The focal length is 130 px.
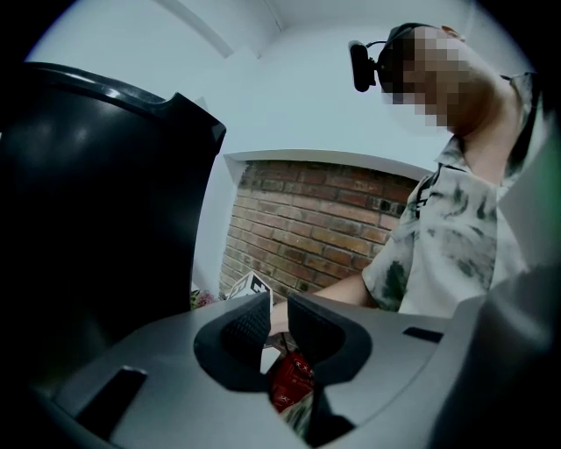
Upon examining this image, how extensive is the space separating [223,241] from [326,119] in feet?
2.639

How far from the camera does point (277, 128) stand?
18.47 inches

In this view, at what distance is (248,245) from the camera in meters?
0.704

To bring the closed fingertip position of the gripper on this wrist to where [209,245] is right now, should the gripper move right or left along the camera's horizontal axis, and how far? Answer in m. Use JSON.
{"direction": "left", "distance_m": 0.411}

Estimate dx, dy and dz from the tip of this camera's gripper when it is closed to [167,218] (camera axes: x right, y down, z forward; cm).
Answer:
(-11.5, -6.0, -0.7)

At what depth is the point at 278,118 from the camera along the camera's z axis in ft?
1.540

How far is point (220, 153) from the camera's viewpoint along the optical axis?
61.7 centimetres

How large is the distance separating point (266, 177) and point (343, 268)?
575mm

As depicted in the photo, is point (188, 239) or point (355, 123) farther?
point (355, 123)

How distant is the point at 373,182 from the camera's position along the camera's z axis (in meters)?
0.453

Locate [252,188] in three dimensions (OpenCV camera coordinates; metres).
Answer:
(-0.157, -0.210, 0.720)

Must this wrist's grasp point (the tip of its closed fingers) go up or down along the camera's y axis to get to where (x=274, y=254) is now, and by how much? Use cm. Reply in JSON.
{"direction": "down", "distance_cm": 9.0}

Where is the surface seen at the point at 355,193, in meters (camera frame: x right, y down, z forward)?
(0.303, -0.130, 0.488)

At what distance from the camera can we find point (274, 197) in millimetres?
652

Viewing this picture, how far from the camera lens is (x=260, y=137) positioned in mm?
506

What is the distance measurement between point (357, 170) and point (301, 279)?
0.527 m

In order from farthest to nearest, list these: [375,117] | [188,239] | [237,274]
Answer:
[237,274], [375,117], [188,239]

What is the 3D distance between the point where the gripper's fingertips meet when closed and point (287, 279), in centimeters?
52.5

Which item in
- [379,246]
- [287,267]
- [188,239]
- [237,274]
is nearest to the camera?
[188,239]

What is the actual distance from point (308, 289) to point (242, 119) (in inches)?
34.94

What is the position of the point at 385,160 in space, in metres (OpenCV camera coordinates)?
(0.320, -0.201, 0.319)

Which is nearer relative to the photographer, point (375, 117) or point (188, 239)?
point (188, 239)

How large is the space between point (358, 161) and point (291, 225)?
14.89 inches

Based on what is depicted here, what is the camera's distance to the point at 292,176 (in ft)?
2.022

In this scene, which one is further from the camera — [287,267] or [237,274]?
[237,274]

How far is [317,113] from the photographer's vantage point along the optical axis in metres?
0.399

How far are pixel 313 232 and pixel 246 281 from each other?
1.279 feet
